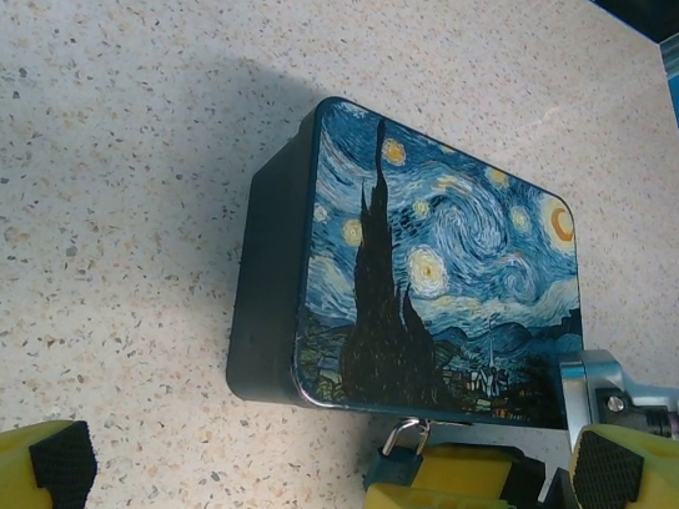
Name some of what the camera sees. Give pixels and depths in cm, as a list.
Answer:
- tiny bluish padlock (401, 460): 25.2 cm
- dark box (422, 260): 21.2 cm

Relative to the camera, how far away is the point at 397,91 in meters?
0.345

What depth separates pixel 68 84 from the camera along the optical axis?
222 mm

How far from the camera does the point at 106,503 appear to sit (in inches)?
7.40

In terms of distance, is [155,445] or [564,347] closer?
[155,445]

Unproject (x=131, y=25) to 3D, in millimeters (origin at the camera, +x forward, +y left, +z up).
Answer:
(247, 106, 117)

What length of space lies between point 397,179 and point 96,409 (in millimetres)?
161

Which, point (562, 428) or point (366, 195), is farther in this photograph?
point (562, 428)

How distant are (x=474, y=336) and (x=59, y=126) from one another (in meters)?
0.210

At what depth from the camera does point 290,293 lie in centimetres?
18.2

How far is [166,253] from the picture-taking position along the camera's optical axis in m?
0.227

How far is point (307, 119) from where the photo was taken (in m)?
0.207

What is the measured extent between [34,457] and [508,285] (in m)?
0.212

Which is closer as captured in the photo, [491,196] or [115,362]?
[115,362]

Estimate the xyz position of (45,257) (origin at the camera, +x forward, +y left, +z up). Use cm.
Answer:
(19.8, 12.4, -0.1)

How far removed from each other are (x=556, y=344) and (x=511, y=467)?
6.5 cm

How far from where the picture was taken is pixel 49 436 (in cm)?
7.9

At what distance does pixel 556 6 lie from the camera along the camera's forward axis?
51.3 cm
